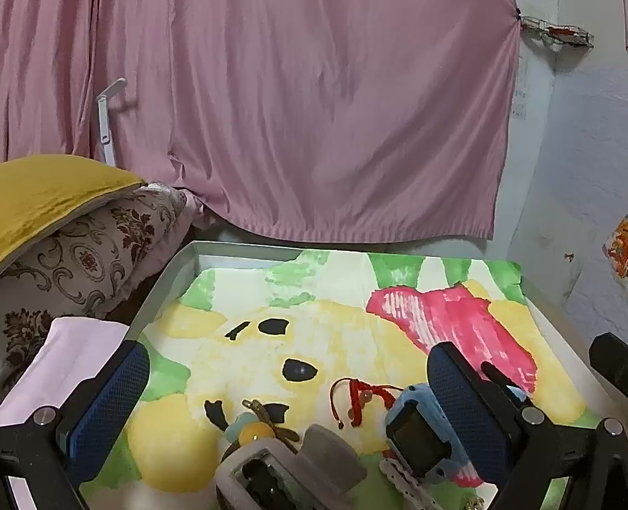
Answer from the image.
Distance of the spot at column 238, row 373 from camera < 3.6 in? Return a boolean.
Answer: False
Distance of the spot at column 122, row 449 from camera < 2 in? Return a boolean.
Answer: False
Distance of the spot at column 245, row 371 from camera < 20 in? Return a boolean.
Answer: True
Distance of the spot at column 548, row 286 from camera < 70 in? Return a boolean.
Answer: True
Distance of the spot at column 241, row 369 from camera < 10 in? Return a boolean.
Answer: True
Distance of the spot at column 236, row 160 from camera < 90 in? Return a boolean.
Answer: True
